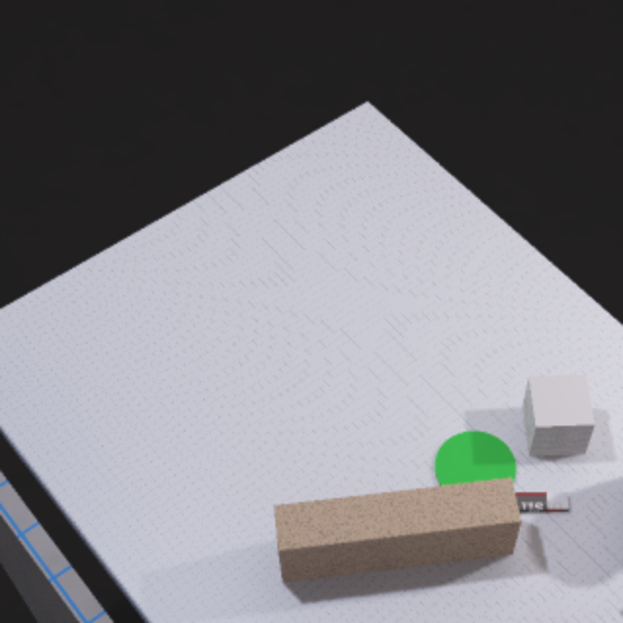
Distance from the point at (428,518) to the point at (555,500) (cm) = 16.6
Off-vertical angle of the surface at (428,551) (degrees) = 0
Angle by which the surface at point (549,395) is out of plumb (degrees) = 90
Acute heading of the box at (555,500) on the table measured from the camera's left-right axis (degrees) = 1
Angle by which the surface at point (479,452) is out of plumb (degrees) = 90
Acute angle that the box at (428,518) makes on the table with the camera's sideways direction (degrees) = 6
